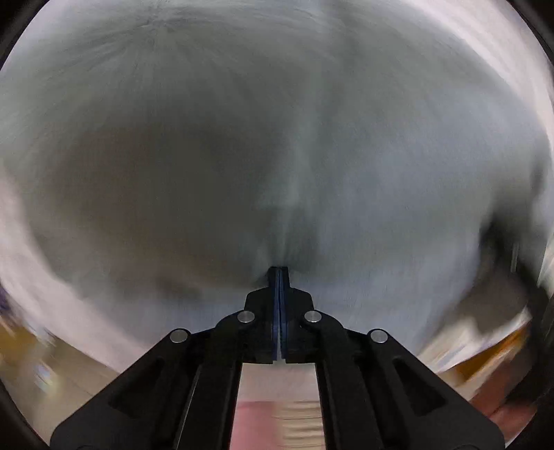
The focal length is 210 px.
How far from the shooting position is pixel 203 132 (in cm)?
8.4

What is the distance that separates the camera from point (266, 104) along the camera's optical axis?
82mm

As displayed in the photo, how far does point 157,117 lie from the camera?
7.9 cm

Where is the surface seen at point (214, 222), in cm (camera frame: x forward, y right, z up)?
(9.9, -3.0, 0.0)

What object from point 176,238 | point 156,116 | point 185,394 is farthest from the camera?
point 176,238

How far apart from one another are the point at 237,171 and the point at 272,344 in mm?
73

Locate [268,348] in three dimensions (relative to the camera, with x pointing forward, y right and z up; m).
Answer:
(0.066, -0.003, -0.045)

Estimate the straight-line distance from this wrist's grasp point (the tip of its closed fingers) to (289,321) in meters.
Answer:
0.05

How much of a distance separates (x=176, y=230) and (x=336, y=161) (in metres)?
0.08

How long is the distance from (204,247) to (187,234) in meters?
0.01

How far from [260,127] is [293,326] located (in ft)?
0.27

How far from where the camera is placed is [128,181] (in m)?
0.09

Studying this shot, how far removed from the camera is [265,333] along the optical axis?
0.242 ft

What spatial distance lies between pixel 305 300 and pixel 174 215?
7.4 centimetres

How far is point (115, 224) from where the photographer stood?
0.310 feet

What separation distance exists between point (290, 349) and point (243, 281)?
53 millimetres

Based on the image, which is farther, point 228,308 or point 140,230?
point 228,308

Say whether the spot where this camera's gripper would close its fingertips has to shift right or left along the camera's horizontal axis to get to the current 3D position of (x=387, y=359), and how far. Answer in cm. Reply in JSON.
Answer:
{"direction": "right", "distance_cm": 3.8}

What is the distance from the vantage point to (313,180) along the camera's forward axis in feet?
0.32

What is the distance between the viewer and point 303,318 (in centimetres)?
7.7

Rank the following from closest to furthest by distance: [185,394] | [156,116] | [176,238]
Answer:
[185,394], [156,116], [176,238]

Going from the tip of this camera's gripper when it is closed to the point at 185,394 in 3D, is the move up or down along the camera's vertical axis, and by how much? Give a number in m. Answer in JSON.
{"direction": "down", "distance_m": 0.022}

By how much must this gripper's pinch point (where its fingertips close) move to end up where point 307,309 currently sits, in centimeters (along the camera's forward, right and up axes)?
(-4.5, 1.3, -0.2)

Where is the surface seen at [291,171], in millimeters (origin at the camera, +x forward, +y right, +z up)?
(94, 7, 23)

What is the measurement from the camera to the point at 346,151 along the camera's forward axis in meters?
0.09

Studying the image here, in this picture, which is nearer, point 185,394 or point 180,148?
point 185,394

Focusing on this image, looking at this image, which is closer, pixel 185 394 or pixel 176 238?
pixel 185 394
